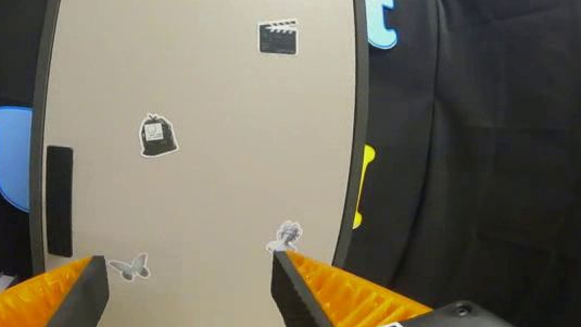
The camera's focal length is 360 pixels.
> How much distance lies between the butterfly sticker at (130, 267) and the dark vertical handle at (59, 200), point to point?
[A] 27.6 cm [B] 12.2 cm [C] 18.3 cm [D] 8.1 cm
[B]
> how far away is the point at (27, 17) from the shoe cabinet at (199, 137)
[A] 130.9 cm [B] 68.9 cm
[B]
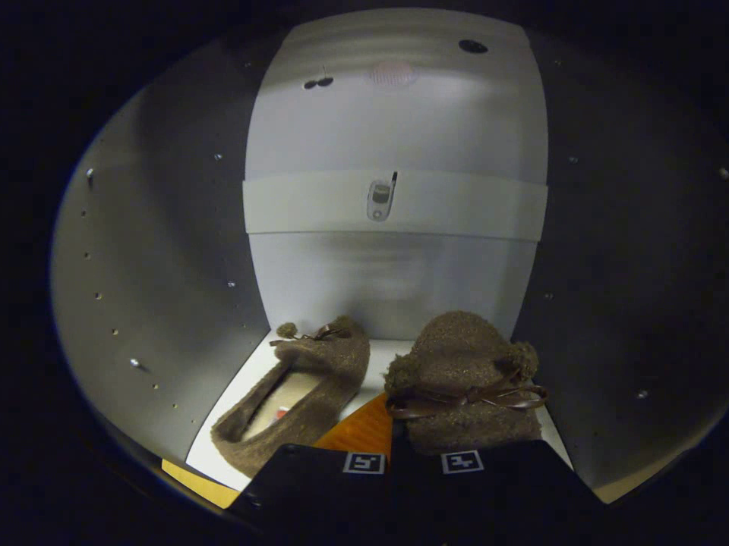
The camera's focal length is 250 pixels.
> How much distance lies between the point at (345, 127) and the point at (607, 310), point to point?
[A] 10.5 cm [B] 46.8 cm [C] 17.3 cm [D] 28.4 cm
[D]
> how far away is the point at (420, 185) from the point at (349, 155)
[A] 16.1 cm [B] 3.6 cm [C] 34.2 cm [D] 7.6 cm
[D]
